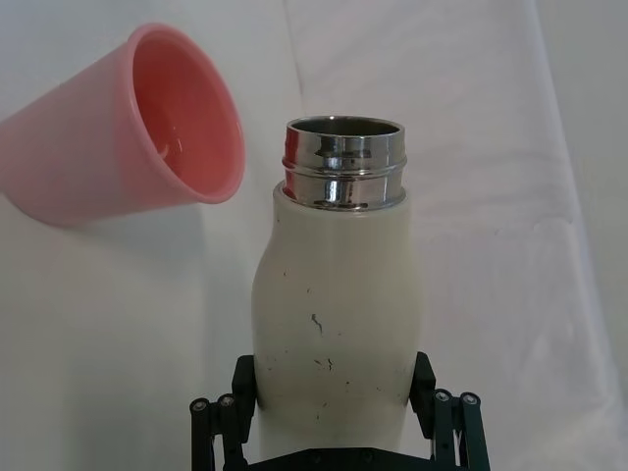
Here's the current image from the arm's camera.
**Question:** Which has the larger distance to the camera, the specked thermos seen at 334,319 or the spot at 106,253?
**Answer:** the spot at 106,253

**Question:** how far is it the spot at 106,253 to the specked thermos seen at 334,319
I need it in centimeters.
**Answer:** 13.4 centimeters

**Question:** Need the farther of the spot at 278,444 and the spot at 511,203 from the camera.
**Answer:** the spot at 511,203

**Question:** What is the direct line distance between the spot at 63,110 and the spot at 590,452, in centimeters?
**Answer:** 56.4 centimeters

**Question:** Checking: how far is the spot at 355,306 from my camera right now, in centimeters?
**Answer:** 12.3 centimeters

